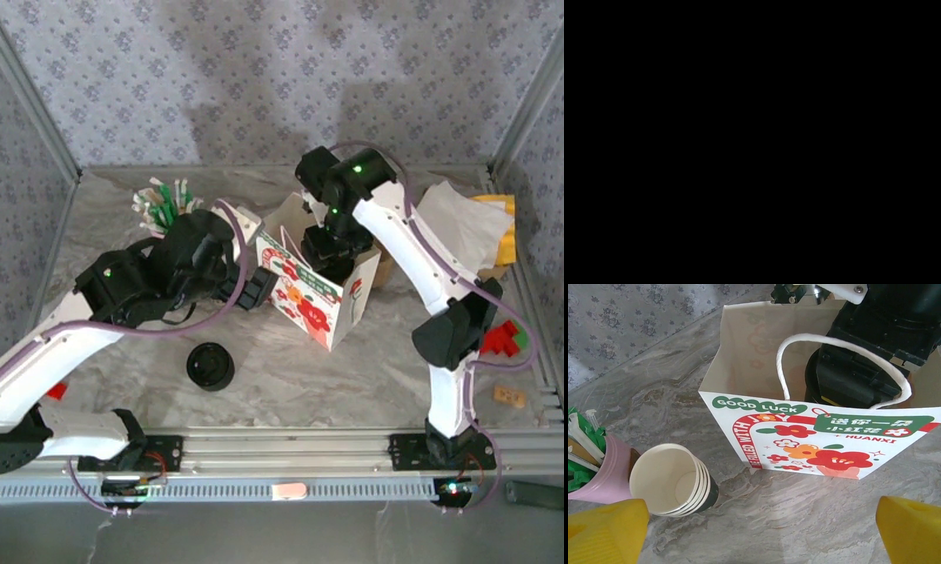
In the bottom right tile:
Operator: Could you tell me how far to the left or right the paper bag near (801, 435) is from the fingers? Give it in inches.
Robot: It comes to 2 inches to the right.
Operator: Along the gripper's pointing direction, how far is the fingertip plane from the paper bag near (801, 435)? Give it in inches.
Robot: Still 6 inches.
